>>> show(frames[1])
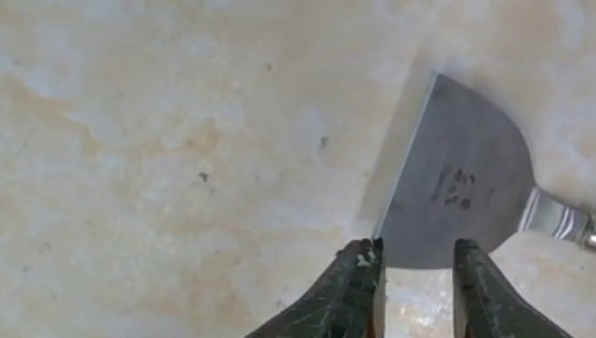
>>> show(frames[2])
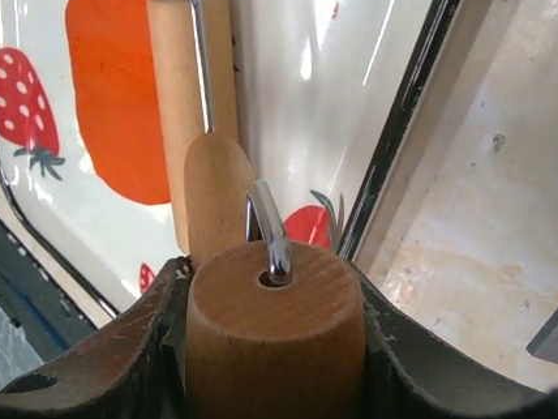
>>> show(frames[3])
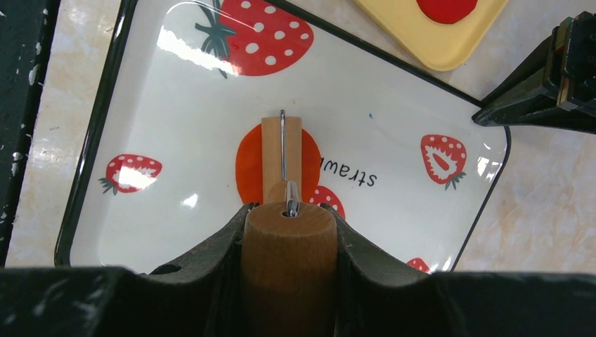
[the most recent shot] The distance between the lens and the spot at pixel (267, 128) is 23 cm.
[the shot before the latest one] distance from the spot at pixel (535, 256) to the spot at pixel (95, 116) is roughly 23 cm
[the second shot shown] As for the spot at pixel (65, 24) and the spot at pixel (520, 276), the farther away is the spot at pixel (65, 24).
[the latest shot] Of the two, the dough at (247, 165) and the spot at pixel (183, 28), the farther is the dough at (247, 165).
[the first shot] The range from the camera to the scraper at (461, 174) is 32 cm.
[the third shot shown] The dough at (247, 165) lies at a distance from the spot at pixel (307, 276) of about 17 cm.
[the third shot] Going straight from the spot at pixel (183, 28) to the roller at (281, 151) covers 11 cm.
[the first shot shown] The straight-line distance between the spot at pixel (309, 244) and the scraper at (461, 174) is 8 cm.
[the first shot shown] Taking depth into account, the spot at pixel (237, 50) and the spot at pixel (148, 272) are 12 cm apart.
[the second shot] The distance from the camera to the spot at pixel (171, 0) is 20 cm.
